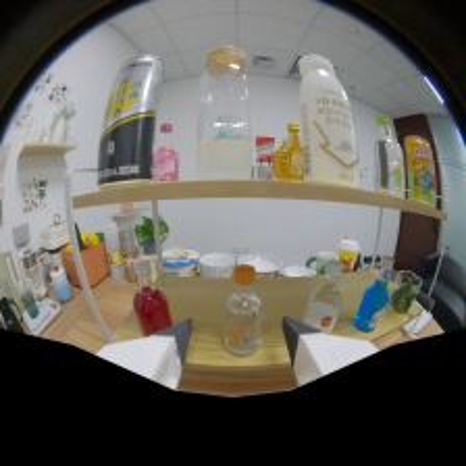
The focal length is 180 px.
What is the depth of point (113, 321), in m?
0.373
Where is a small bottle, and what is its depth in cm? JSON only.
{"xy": [242, 325], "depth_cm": 14.8}
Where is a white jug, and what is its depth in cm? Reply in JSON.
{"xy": [327, 123], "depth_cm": 10.9}
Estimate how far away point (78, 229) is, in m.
0.440
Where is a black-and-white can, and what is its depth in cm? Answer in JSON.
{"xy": [130, 121], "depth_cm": 10.8}
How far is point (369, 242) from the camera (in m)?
2.049
